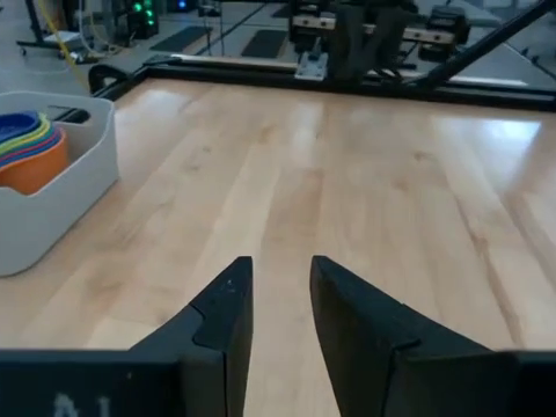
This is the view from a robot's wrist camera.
**When you look at this photo, can you tell me which of the two, the point at <103, 22> or the point at <355, 121>, is positioned farther away from the camera that took it?**
the point at <103, 22>

**I need to know: is the point at <194, 104> over 100 centimetres from the camera? True or false?**
false

**what depth is the point at <257, 319> at
Use cm.**
approximately 27.2 centimetres

**Looking at this photo, what's the depth of the point at <511, 400>, in cm?**
approximately 3.8 centimetres

**Say the depth of the point at <300, 261>. Use cm.**
approximately 32.5 centimetres

**Depth reading at the point at <83, 216>, in cm?**
approximately 35.5 centimetres

**What's the distance between the point at <103, 22> and the point at <355, 121>, in cm?**
approximately 426.1 centimetres

